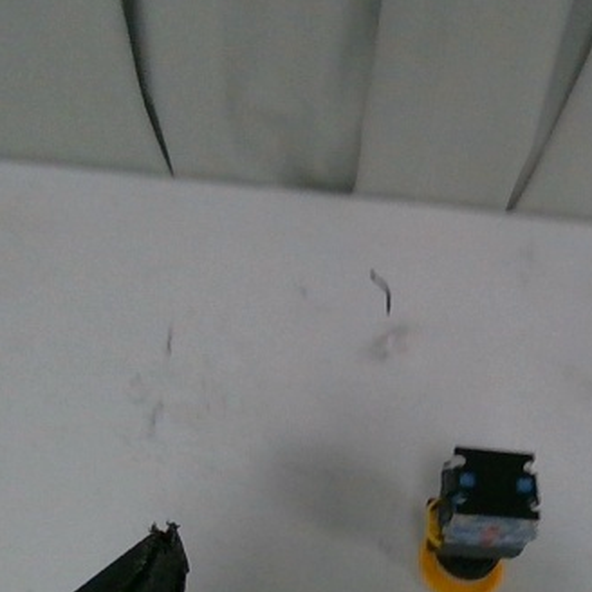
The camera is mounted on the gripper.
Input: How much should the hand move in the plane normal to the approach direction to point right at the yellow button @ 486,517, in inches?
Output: 0.9 in right / 4.1 in down
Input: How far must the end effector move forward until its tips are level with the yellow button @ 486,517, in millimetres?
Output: 126 mm
